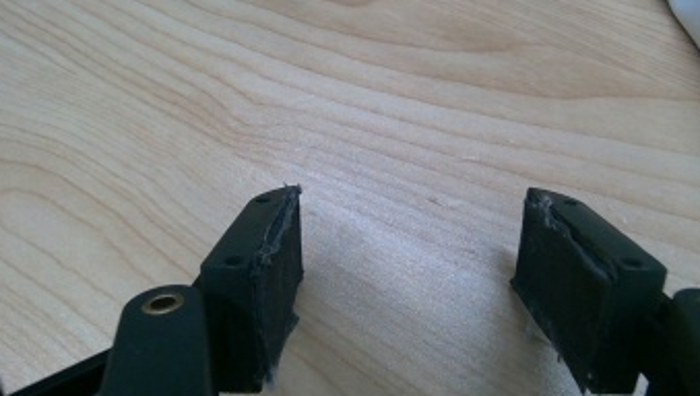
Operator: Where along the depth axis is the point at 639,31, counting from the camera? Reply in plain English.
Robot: Looking through the camera, the point at 639,31 is about 14.5 centimetres away.
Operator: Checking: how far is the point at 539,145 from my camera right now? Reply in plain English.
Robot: From where the picture was taken, the point at 539,145 is about 12.5 centimetres away.
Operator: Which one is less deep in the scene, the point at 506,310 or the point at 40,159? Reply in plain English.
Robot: For the point at 506,310 versus the point at 40,159, closer to the camera is the point at 506,310.
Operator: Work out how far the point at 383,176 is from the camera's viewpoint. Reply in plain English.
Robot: The distance between the lens and the point at 383,176 is 12.4 centimetres.
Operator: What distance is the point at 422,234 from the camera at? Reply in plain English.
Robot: Seen from the camera, the point at 422,234 lies at a depth of 11.4 centimetres.
